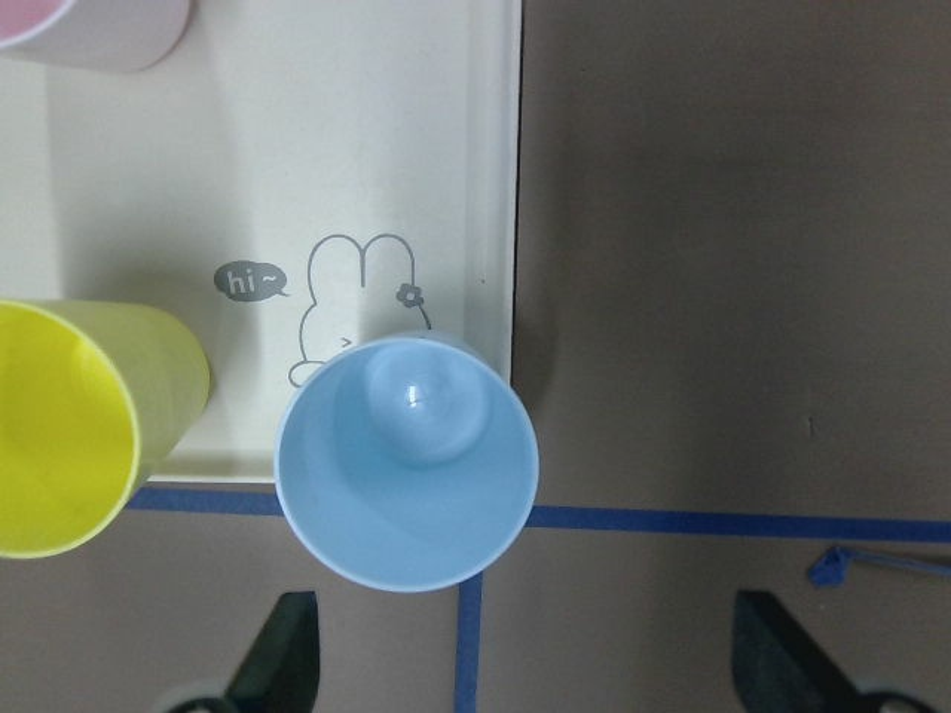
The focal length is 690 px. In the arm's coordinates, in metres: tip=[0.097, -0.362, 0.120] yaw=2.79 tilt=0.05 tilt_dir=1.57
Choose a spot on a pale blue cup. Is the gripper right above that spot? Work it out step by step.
Pale blue cup: at (407, 449)
Going straight down, the gripper lands at: (520, 530)
Gap right in the picture ≈ -0.040 m
Gap up in the picture ≈ 0.002 m
Picture right, in the arm's axes = (cos(yaw), sin(yaw)) = (cos(2.79), sin(2.79)) = (-0.939, 0.344)
Picture up, in the arm's axes = (-sin(yaw), cos(yaw)) = (-0.344, -0.939)
Move = gap right × picture right + gap up × picture up = -0.040 × (-0.939, 0.344) + 0.002 × (-0.344, -0.939) = (0.037, -0.016) m
Target = tip + move = (0.097, -0.362) + (0.037, -0.016) = (0.134, -0.378) m
Length of the move = √(0.037² + (-0.016)²) = 0.040 m
Lined up (within 0.02 m)? 0.040 ≥ 0.02, so no
